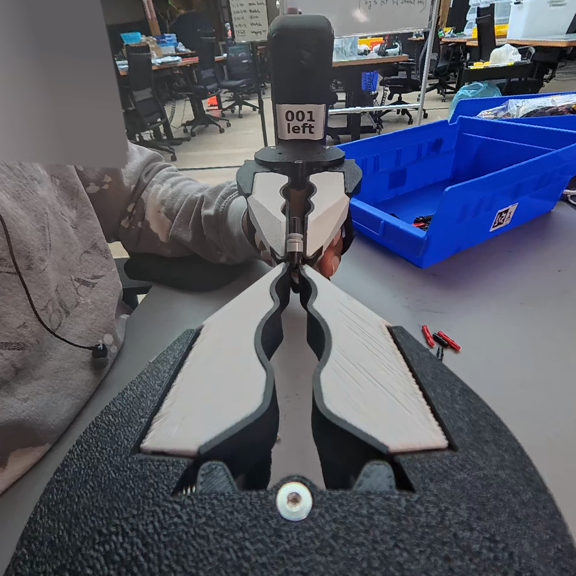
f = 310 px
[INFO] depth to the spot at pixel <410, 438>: 6.4cm.
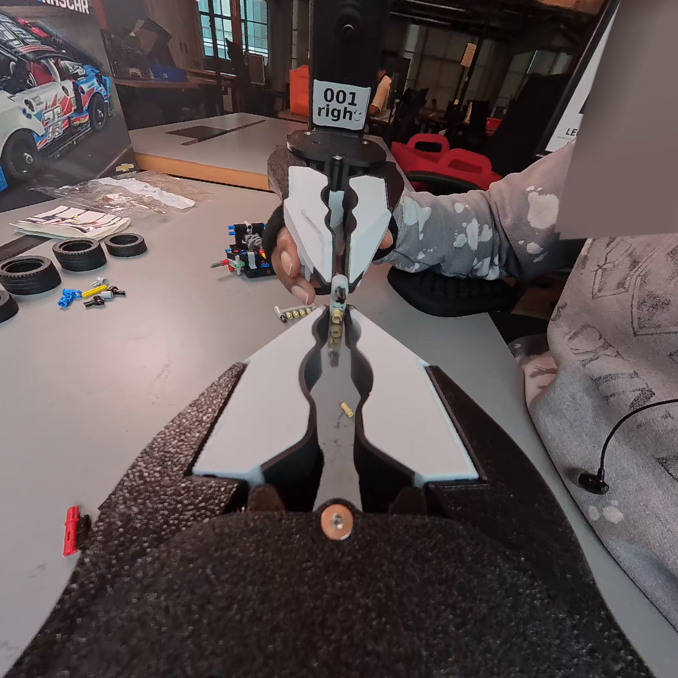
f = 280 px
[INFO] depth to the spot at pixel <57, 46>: 41.0cm.
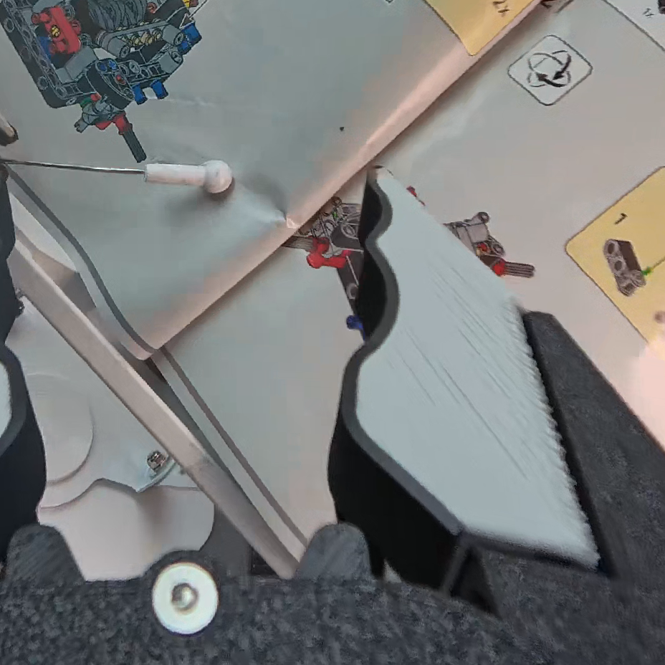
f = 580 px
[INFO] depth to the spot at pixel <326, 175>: 17.0cm.
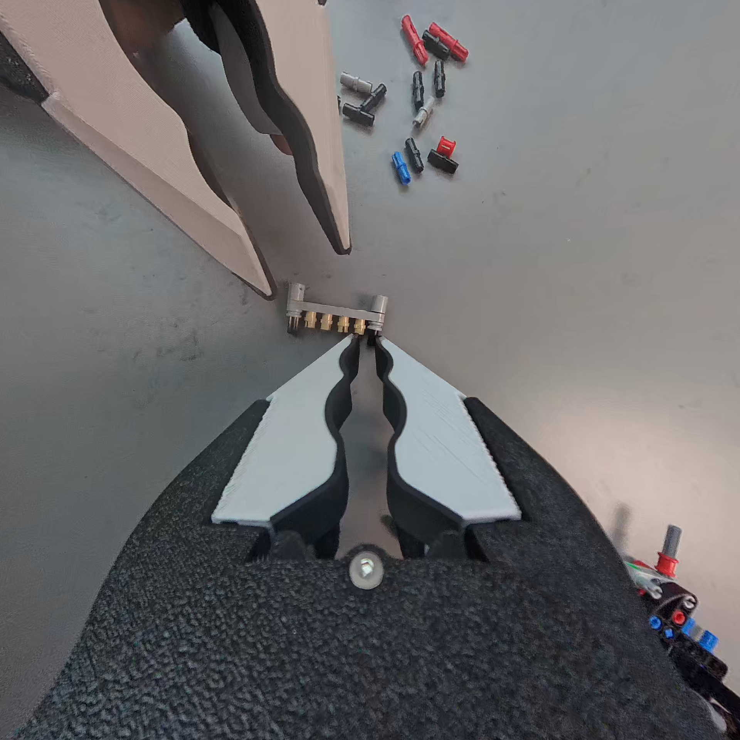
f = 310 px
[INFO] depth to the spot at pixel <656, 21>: 17.1cm.
